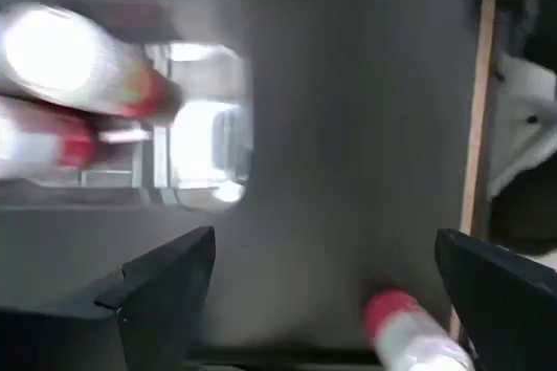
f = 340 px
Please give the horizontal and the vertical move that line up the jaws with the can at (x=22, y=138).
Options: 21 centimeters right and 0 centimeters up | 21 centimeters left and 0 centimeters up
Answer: 21 centimeters left and 0 centimeters up
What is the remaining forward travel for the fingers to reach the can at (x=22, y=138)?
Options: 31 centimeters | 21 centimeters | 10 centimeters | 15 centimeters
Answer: 15 centimeters
